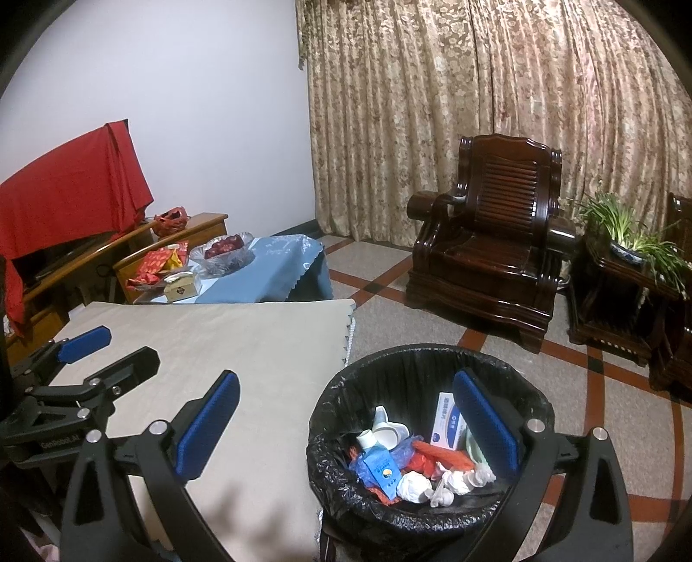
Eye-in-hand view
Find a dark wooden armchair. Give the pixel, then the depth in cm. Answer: (488, 255), 120 cm
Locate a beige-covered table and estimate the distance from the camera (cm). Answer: (241, 346), 54 cm
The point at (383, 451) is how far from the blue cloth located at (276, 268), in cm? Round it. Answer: 69 cm
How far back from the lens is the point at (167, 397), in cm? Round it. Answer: 41 cm
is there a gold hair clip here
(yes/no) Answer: no
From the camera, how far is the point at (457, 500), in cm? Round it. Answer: 28 cm
